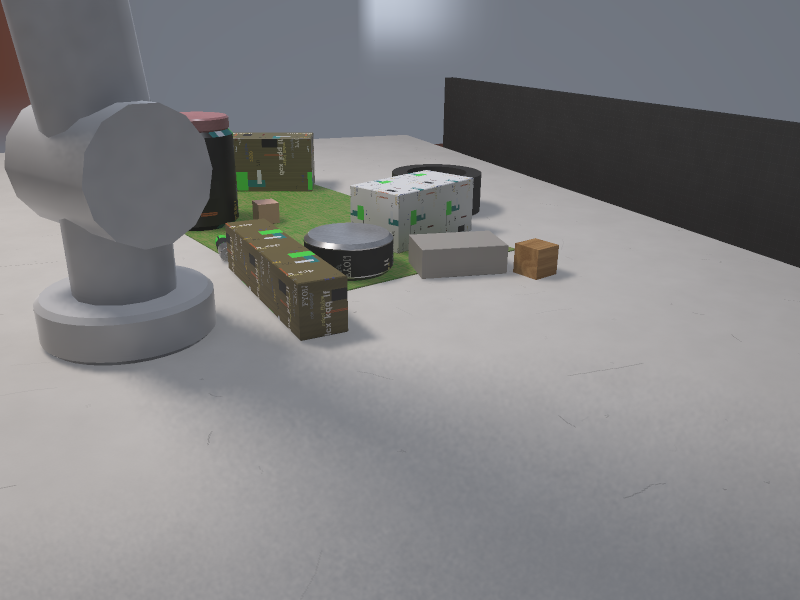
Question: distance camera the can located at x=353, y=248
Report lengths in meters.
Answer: 0.624 meters

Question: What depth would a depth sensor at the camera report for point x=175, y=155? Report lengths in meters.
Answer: 0.465 meters

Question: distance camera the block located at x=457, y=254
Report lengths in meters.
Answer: 0.644 meters

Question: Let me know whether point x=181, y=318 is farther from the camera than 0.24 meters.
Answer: yes

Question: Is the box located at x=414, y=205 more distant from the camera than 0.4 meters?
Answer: yes

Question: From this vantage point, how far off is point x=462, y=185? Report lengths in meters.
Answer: 0.772 meters

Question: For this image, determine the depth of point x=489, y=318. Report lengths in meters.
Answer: 0.560 meters

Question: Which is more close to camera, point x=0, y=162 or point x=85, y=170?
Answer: point x=85, y=170

